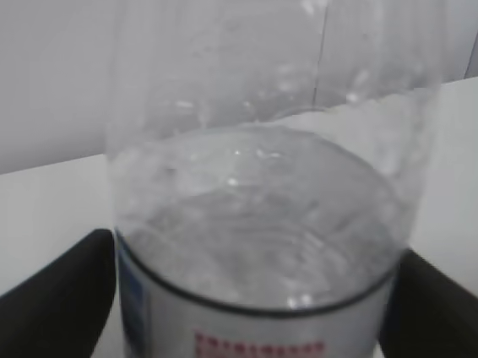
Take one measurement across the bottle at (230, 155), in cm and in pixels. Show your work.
Actual size ~ 27.7 cm
Edge pixels: (108, 155), (426, 155)
Size in pixels = 426 - 108 = 318 px
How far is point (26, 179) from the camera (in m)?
0.301
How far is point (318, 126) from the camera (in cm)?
42.0
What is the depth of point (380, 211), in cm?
29.4
